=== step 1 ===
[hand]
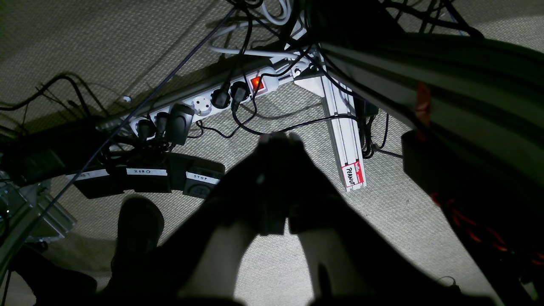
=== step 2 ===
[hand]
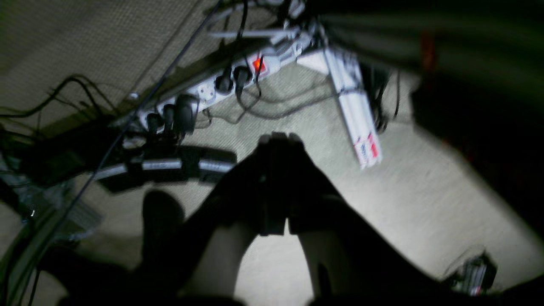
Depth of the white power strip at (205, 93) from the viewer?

approx. 18.5 inches

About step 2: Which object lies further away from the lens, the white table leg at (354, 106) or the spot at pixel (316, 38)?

the white table leg at (354, 106)

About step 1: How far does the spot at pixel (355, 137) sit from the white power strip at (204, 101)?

approx. 14.7 inches

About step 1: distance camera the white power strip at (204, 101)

approx. 18.4 inches

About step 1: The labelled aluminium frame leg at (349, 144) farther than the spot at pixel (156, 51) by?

approx. 4.6 inches

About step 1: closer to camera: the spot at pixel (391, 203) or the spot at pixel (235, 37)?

the spot at pixel (235, 37)

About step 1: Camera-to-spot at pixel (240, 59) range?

approx. 18.2 inches

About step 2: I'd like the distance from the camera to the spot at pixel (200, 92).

approx. 18.4 inches

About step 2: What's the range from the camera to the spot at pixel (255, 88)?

approx. 21.9 inches

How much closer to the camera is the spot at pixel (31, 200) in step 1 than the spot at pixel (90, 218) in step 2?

4.6 inches

